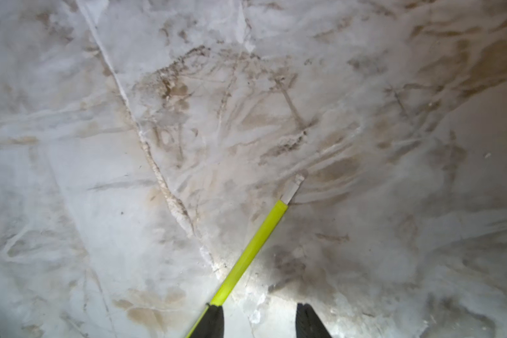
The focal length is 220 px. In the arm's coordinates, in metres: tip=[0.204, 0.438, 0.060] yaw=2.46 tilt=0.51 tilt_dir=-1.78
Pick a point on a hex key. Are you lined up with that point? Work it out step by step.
Hex key: pixel (250, 248)
Spot straight below the gripper: (278, 280)
Offset right in the image ≈ -0.018 m
Offset up in the image ≈ 0.018 m
Image right, in the arm's axes = (cos(yaw), sin(yaw)) = (cos(2.46), sin(2.46)) = (-0.777, 0.630)
Image up, in the arm's axes = (-sin(yaw), cos(yaw)) = (-0.630, -0.777)
Move = offset right × image right + offset up × image up = -0.018 × (-0.777, 0.630) + 0.018 × (-0.630, -0.777) = (0.003, -0.025) m
Target = tip + move = (0.204, 0.438) + (0.003, -0.025) = (0.207, 0.413) m
Length of the move = √(0.003² + (-0.025)²) = 0.025 m
Lined up (within 0.02 m)? 0.025 ≥ 0.02, so no
